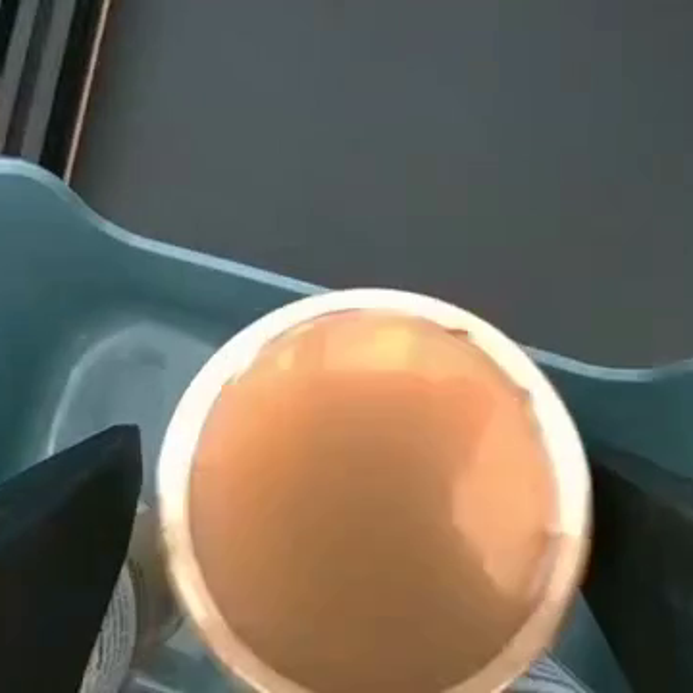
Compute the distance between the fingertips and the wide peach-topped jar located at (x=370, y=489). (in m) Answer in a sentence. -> The wide peach-topped jar located at (x=370, y=489) is 0.016 m away.
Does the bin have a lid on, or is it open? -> It's open.
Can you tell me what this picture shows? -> A round object with a shiny peach-orange top and a pale rim is seen close up between two dark gripper fingers, above a blue-green bin holding other items, with a plain grey surface beyond.
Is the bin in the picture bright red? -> No, it's blue-green.
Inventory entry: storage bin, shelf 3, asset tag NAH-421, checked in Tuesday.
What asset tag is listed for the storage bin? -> NAH-421
